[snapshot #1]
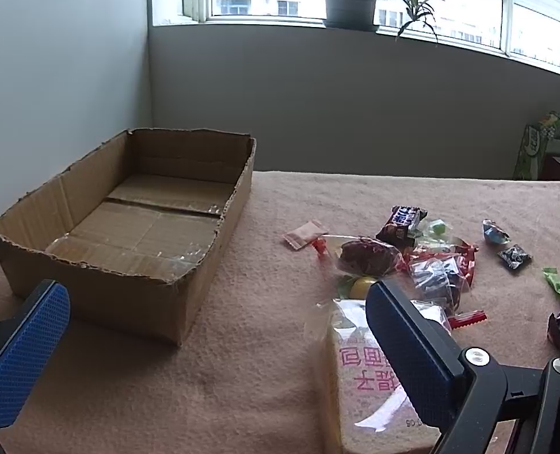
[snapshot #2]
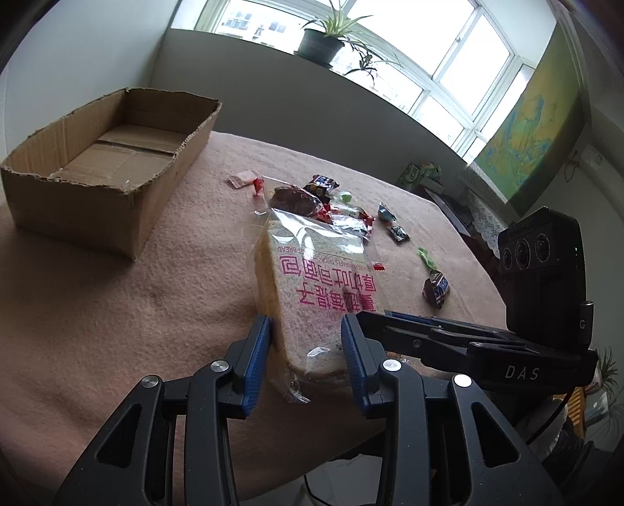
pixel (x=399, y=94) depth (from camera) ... 138.0 centimetres
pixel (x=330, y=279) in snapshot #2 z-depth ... 13.1 centimetres
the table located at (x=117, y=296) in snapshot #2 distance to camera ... 11.6 centimetres
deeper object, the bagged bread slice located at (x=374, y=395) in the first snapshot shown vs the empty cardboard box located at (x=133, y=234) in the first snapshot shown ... the empty cardboard box
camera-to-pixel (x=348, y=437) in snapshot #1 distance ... 14.7 centimetres
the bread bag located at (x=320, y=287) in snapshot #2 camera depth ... 12.4 centimetres
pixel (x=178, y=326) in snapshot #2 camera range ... 12.5 centimetres
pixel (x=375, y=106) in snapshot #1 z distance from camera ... 83.1 centimetres
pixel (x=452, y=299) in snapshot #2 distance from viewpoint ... 28.9 centimetres
